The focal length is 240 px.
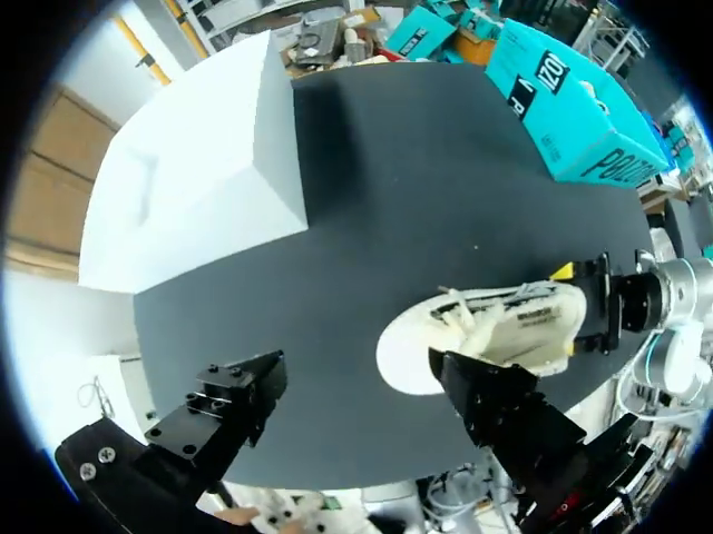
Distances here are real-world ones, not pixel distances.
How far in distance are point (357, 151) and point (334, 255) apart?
0.475 feet

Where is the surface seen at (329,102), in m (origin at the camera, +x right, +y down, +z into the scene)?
(-0.054, -0.272, 0.302)

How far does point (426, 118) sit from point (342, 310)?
0.300 m

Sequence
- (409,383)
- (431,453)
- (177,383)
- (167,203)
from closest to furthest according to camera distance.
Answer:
(167,203)
(409,383)
(431,453)
(177,383)

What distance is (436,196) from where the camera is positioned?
0.891ft

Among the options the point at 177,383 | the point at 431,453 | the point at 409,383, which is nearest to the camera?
the point at 409,383

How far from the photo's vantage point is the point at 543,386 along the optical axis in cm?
22.8

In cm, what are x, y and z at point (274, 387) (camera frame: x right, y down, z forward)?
(-3.9, 5.0, 9.0)

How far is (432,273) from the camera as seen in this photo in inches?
10.22

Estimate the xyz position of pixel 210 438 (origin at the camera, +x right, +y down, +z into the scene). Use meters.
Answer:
(-0.041, 0.045, 0.041)

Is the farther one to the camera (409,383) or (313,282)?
(313,282)

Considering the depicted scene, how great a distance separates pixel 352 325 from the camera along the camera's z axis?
0.257 meters

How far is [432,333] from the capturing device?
0.660ft

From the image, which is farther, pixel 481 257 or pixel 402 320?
pixel 481 257

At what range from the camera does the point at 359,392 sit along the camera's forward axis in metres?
0.247

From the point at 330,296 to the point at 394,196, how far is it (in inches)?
5.58

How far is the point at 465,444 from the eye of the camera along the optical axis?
0.744ft

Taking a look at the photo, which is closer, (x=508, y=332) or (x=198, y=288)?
(x=508, y=332)

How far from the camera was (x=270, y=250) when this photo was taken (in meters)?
0.273

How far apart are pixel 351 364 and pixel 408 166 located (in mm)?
253

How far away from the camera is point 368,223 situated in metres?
0.271

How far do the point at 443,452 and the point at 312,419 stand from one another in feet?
0.577

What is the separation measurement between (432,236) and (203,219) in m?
0.244
